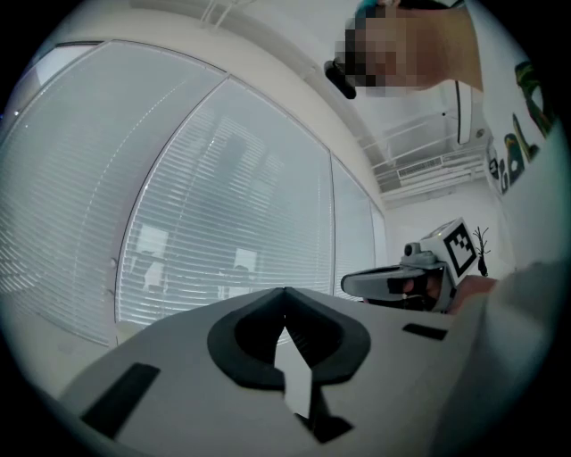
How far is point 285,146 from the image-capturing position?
2.624ft

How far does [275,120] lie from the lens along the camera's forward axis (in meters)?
0.786

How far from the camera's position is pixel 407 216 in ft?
7.604

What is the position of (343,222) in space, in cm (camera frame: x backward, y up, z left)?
(-109.9, 4.3, -49.2)

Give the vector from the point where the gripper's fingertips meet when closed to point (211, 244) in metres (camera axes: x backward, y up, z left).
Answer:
(-0.338, -0.006, 0.277)

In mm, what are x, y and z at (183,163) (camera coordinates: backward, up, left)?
(-411, 244, 389)

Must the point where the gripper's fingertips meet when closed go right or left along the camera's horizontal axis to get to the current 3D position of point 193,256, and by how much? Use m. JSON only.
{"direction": "left", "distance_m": 0.322}

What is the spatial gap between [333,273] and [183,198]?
3.147 feet

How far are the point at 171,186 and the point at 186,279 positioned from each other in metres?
0.329

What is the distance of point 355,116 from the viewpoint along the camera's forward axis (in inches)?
64.53

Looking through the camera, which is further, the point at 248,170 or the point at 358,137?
the point at 358,137

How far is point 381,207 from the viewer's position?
2.402m

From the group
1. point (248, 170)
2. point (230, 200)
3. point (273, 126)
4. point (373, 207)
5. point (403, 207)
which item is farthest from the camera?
point (403, 207)

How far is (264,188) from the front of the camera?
64.4 cm

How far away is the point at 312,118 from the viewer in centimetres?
114.2

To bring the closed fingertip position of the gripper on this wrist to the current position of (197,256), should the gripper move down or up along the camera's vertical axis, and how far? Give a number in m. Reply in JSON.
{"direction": "down", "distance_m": 0.046}

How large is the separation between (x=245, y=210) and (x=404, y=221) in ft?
10.688

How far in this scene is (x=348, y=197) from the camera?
128.1 centimetres

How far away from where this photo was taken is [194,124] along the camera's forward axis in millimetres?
443

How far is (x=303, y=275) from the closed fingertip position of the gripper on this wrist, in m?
0.652

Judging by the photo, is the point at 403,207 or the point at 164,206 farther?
the point at 403,207

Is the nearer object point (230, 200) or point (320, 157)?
point (230, 200)

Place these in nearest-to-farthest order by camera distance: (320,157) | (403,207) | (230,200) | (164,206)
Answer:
(164,206) < (230,200) < (320,157) < (403,207)

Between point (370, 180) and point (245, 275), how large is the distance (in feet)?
8.629

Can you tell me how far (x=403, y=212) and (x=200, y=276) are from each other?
3538 mm

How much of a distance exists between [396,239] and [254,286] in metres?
3.108

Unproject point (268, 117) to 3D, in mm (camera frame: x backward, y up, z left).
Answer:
(-747, 738, 116)
